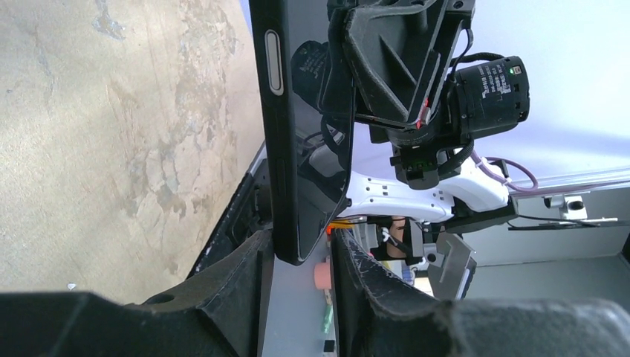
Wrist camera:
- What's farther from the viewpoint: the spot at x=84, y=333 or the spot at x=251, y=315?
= spot at x=251, y=315
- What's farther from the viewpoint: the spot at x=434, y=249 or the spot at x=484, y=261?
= spot at x=484, y=261
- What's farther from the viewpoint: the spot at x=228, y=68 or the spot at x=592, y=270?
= spot at x=592, y=270
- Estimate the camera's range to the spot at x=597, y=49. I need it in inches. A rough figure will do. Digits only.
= 23
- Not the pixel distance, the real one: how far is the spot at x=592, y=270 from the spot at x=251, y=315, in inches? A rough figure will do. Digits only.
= 161
